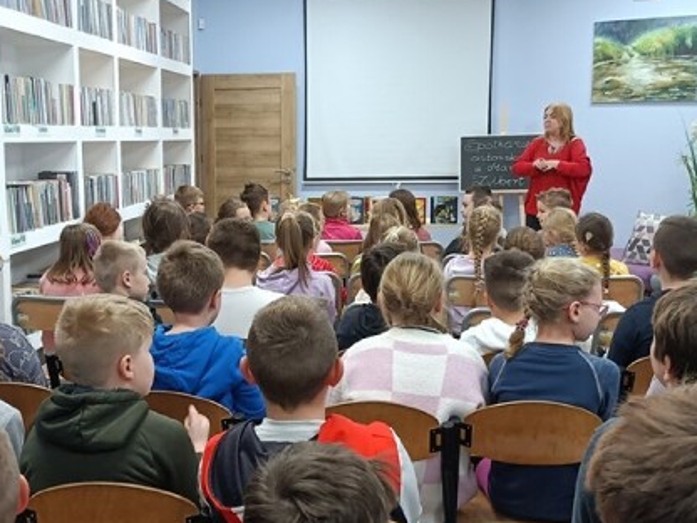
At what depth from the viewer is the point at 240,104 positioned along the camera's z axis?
10526 mm

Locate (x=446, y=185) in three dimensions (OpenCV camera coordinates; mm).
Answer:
(1076, -842, 10843)

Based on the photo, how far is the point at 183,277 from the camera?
2.83 meters

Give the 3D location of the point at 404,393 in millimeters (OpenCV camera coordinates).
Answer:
(150, 359, 2617)

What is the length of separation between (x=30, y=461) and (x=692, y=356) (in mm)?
1449

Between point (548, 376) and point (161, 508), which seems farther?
point (548, 376)

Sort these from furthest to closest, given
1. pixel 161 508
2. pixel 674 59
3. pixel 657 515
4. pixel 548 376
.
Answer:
1. pixel 674 59
2. pixel 548 376
3. pixel 161 508
4. pixel 657 515

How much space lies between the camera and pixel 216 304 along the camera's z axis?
120 inches

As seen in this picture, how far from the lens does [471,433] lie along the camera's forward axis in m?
2.43

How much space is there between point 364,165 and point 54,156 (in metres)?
5.29

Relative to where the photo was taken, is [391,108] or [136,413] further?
[391,108]

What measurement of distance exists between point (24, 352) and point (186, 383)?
676 millimetres

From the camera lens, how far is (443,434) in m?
2.39

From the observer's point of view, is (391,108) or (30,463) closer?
(30,463)

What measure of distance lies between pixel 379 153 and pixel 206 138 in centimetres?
193

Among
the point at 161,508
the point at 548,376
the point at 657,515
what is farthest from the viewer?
the point at 548,376

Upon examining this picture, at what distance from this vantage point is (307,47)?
10712mm

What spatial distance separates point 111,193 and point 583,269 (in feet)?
14.8

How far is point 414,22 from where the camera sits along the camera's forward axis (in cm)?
1058

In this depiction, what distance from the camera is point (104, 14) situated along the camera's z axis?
252 inches

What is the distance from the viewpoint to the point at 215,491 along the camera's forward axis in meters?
1.93

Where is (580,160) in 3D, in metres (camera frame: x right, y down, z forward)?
(1.68, -0.73, 7.17)

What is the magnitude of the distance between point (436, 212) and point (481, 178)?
0.84 meters
